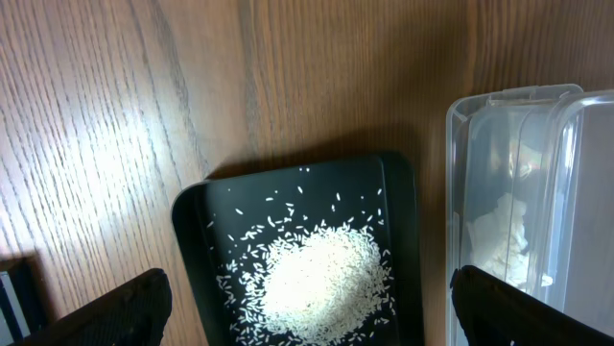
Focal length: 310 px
**What direction, left or right, puts the gripper in line with the black tray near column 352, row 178?**
right

**how far do the fingers have to go forward to get to the black tray
(Unit: inches)**
~7.0 inches

